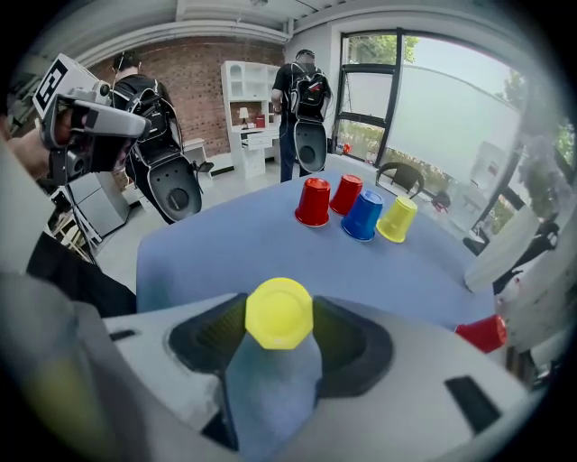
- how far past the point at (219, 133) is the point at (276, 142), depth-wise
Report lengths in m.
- 0.63 m
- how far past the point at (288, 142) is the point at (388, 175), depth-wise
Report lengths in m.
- 0.37 m
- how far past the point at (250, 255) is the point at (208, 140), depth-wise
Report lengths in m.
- 1.75 m
